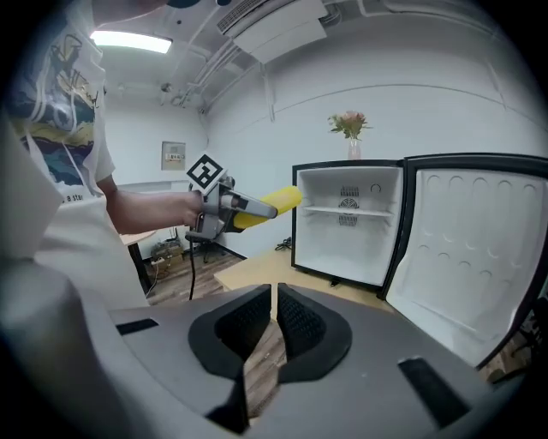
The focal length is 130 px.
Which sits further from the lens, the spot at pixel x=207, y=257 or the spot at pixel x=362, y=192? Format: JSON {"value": "spot at pixel x=207, y=257"}
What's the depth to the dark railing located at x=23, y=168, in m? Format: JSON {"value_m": null}
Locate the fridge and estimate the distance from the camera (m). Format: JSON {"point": [347, 225], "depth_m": 0.61}
